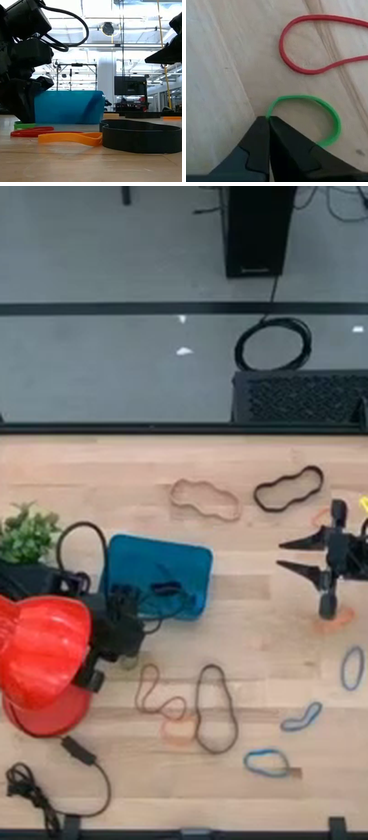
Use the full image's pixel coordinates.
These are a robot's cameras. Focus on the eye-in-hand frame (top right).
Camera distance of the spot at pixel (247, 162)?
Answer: 6.3 centimetres
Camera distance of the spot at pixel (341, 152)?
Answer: 11.1 centimetres
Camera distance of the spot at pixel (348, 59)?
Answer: 11.7 centimetres
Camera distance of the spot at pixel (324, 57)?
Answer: 11.7 centimetres
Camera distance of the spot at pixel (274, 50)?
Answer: 11.5 centimetres
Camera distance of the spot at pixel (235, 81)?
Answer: 11.1 centimetres
